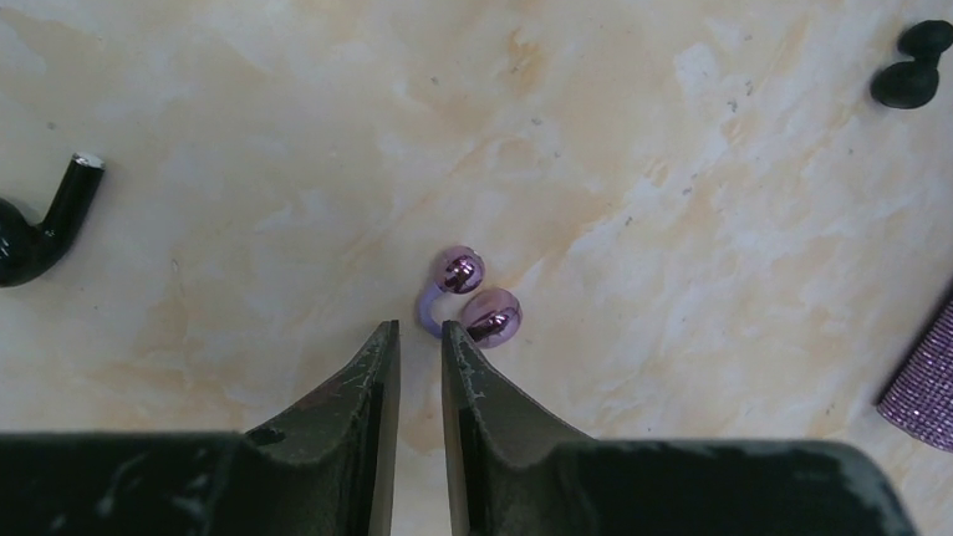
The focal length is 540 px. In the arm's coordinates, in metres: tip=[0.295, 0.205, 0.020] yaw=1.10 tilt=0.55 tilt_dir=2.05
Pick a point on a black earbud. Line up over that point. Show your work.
Black earbud: pixel (14, 229)
Where the gripper would land: (413, 327)
Gap right in the picture ≈ -0.084 m
Gap up in the picture ≈ 0.042 m
Picture right, in the arm's axes = (cos(yaw), sin(yaw)) = (cos(1.10), sin(1.10)) = (0.454, 0.891)
Picture up, in the arm's axes = (-sin(yaw), cos(yaw)) = (-0.891, 0.454)
Move = gap right * picture right + gap up * picture up = -0.084 * (0.454, 0.891) + 0.042 * (-0.891, 0.454) = (-0.076, -0.056) m
Target = tip + move = (0.295, 0.205) + (-0.076, -0.056) = (0.219, 0.149) m
Length of the move = sqrt((-0.076)^2 + (-0.056)^2) = 0.094 m
Lined up before the move (within 0.02 m)? 0.094 >= 0.02, so no
